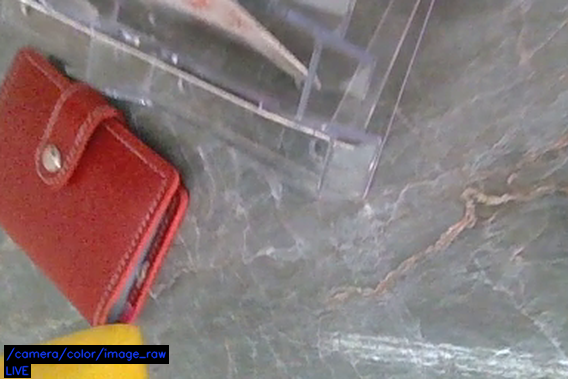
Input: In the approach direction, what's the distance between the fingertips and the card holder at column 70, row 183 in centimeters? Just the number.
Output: 12.9
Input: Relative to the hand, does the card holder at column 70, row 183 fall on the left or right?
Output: left
